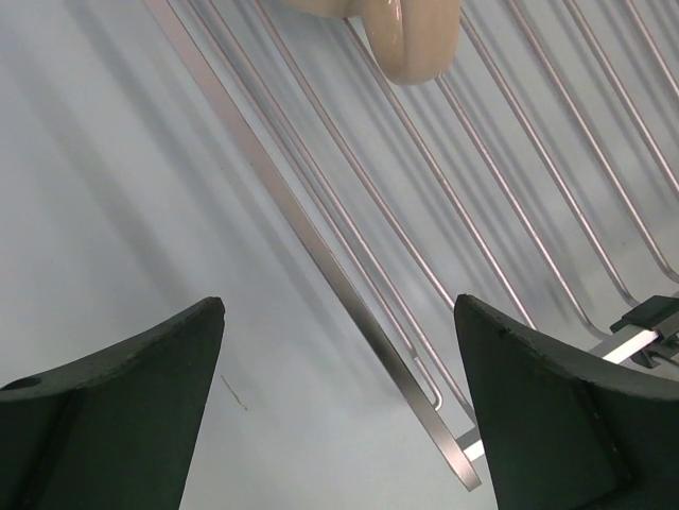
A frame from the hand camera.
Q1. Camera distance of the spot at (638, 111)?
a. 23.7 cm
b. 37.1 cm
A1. a

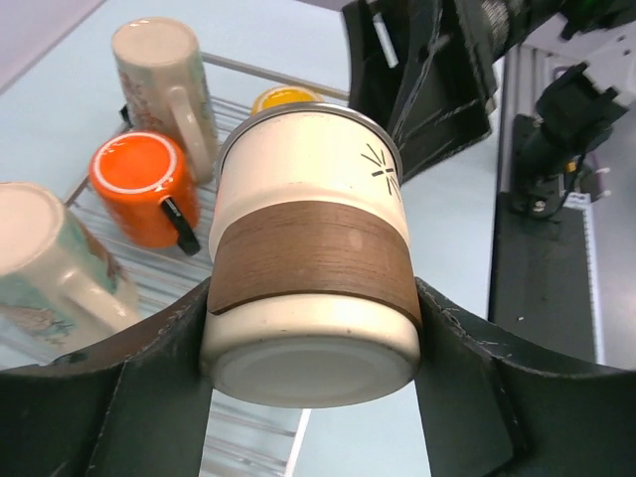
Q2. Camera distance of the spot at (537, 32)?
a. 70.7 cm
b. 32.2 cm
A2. a

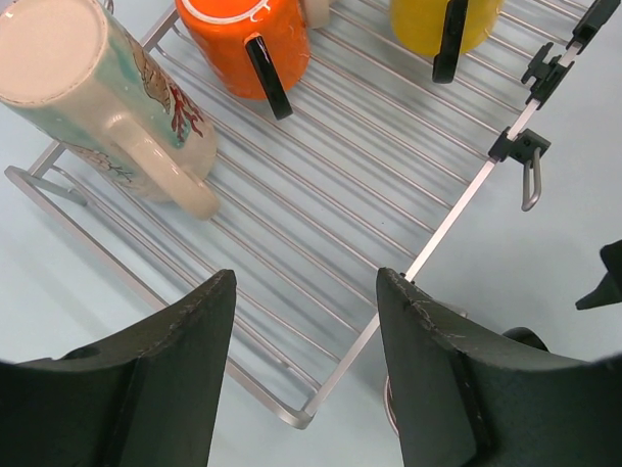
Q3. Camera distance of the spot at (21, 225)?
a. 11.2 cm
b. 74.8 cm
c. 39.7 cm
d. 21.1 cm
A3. c

